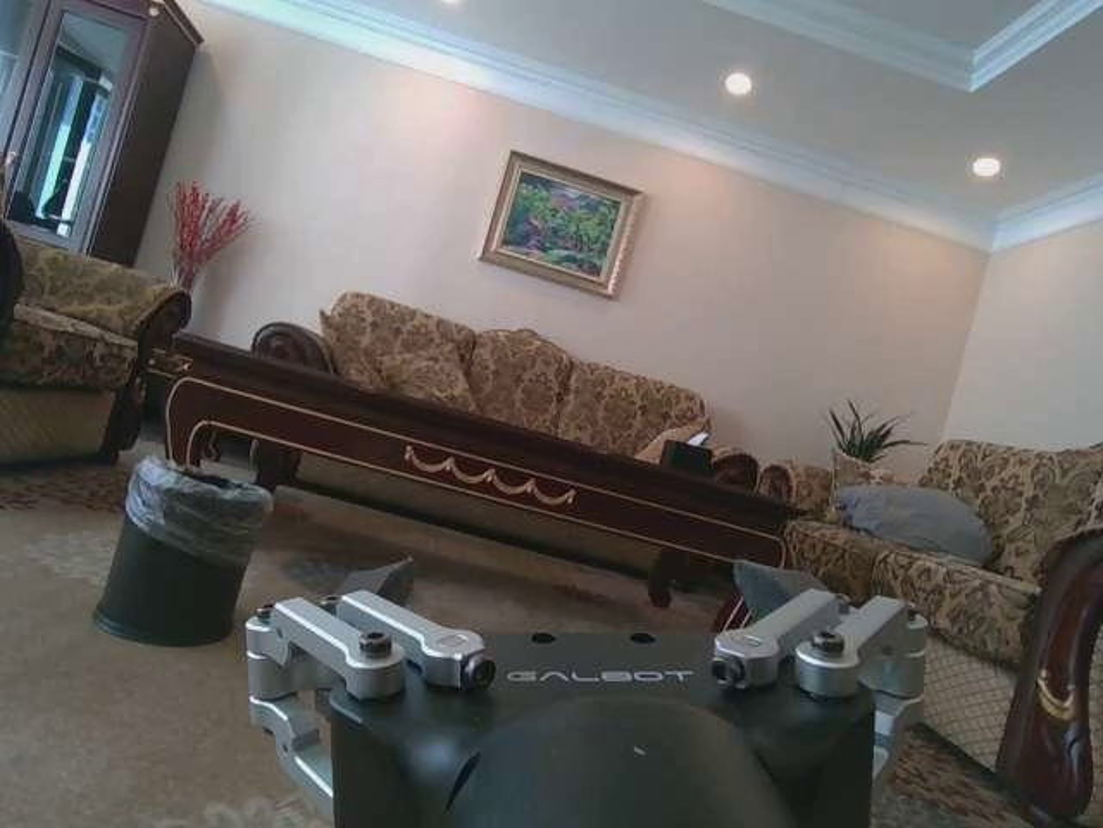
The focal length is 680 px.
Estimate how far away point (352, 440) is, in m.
1.73
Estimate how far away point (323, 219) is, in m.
3.75
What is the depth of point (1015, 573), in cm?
221.2
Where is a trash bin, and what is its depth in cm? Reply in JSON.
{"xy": [193, 525], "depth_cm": 112.2}
